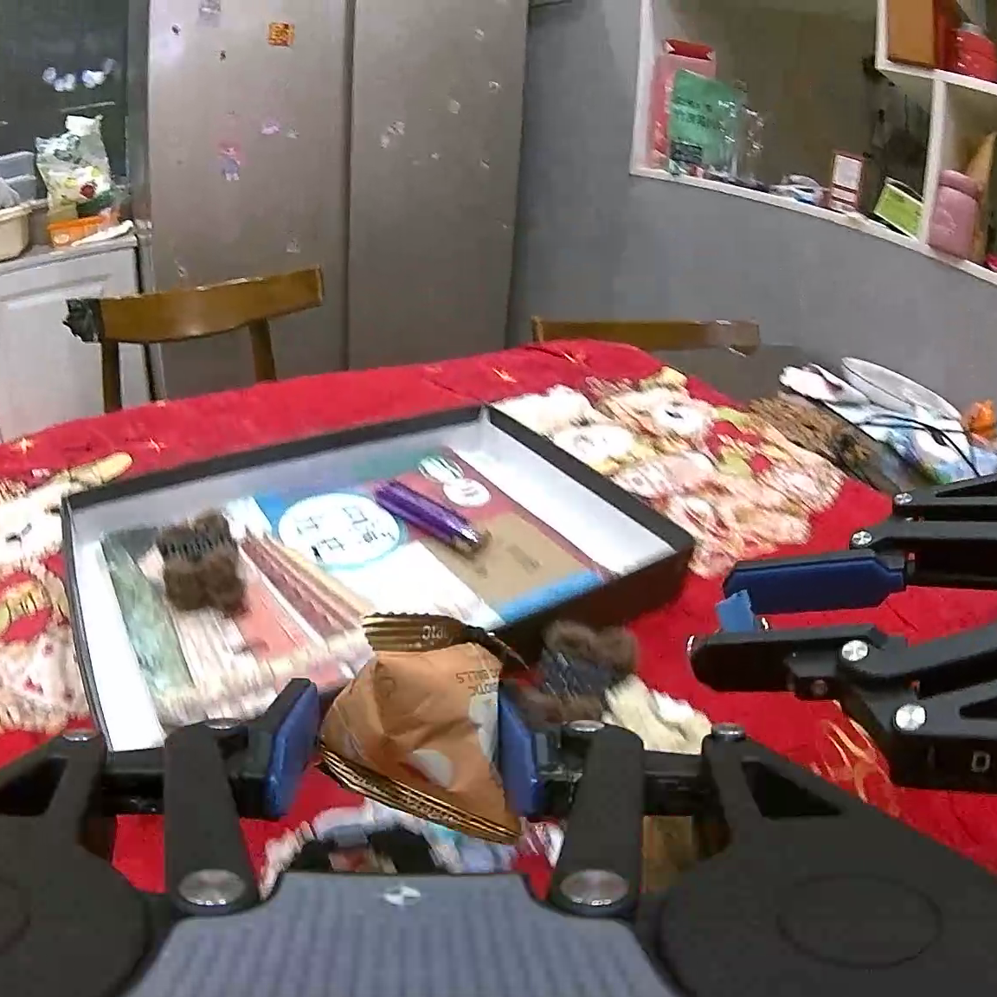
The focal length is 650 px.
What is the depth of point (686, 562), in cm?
34.7
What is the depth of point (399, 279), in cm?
148.0
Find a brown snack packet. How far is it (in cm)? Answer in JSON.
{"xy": [417, 717], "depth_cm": 13.4}
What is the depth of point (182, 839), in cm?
6.9
